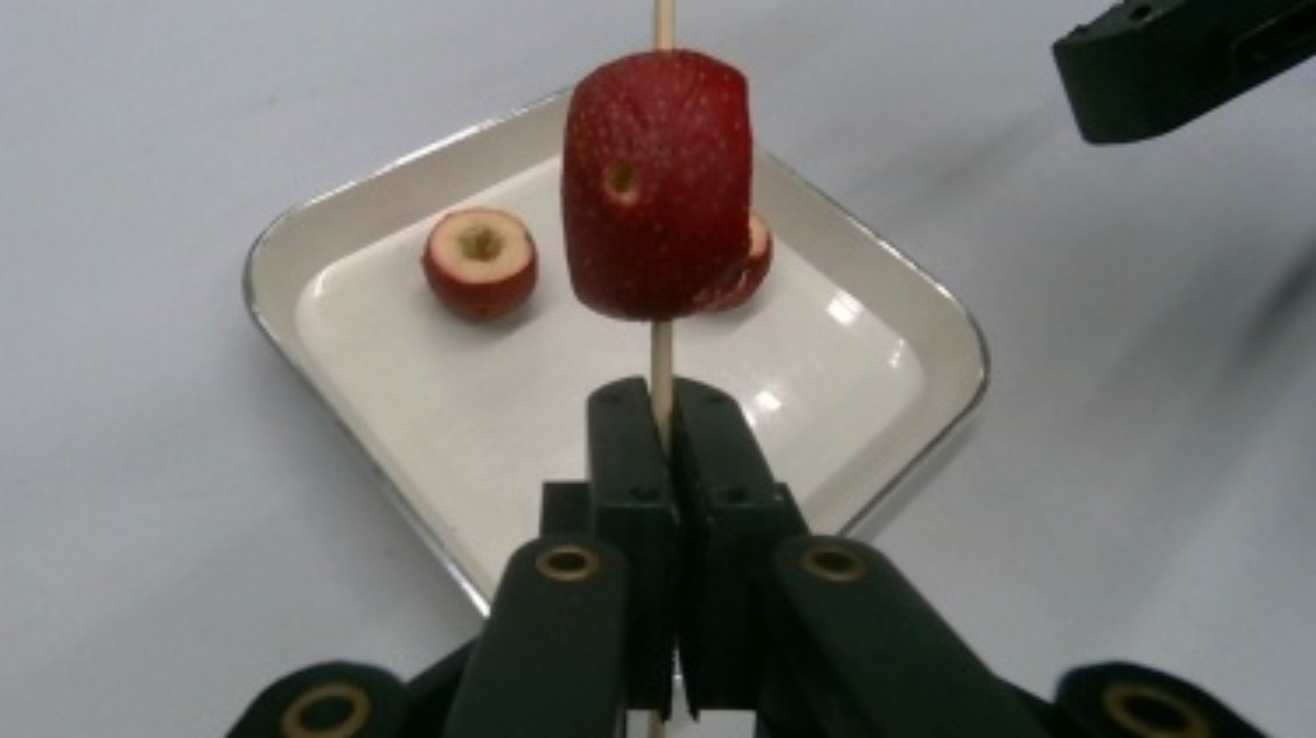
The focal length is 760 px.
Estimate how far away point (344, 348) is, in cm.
19.4
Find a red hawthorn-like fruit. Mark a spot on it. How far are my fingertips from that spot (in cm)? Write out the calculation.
Where the fingertips would meet: pixel (642, 449), depth ≈ 11.4 cm
Red hawthorn-like fruit: pixel (656, 145), depth ≈ 8.3 cm
Forward = object depth − fingertip depth = 8.3 − 11.4 = -3.1 cm
Right of the fingertips ≈ -0.1 cm
Down from the fingertips ≈ -3.5 cm
Total distance = √(forward² + right² + down²) = √((-3.1)² + (-0.1)² + (-3.5)²) = 4.7 cm
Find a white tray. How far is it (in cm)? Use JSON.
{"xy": [848, 355], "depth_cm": 21.1}
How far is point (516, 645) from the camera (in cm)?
6.1
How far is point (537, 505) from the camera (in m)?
0.176
